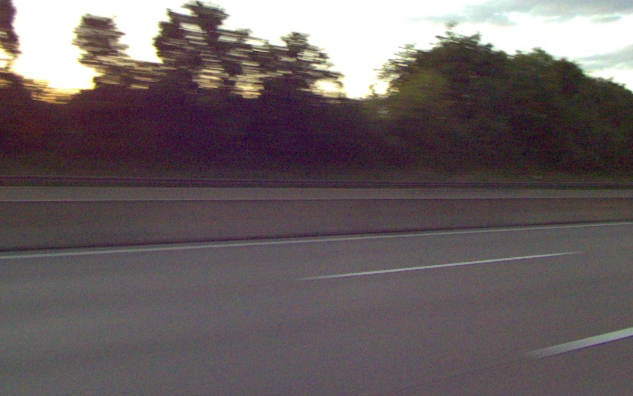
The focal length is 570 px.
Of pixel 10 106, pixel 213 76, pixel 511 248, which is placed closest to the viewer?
pixel 511 248

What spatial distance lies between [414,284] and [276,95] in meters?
37.0

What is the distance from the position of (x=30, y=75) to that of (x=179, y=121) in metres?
9.93

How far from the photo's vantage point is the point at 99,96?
110ft

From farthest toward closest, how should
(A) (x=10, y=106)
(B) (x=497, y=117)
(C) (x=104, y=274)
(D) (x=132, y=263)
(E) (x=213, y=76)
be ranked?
1. (B) (x=497, y=117)
2. (E) (x=213, y=76)
3. (A) (x=10, y=106)
4. (D) (x=132, y=263)
5. (C) (x=104, y=274)

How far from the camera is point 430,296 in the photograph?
7.16 meters

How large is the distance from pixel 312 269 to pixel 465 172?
47960 mm

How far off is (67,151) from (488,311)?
107 ft

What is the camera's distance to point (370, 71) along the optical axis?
68715mm

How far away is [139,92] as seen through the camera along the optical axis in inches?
1471

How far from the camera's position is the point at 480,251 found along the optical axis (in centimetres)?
1149

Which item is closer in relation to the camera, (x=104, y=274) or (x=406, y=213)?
(x=104, y=274)

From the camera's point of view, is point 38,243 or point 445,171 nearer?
point 38,243

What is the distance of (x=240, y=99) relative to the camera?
4201 cm

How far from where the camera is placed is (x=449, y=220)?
52.9 ft

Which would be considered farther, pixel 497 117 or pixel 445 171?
pixel 497 117

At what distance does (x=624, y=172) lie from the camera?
7522 cm

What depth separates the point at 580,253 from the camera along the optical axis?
38.4 ft

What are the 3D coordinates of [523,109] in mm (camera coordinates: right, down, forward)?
(21593, -9017, 61853)

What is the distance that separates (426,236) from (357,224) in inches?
65.1

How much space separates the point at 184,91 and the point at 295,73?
9200mm

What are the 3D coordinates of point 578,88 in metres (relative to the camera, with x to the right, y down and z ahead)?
(33.22, -13.55, 75.67)

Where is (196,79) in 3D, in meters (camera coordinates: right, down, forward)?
(-8.67, -8.26, 40.09)
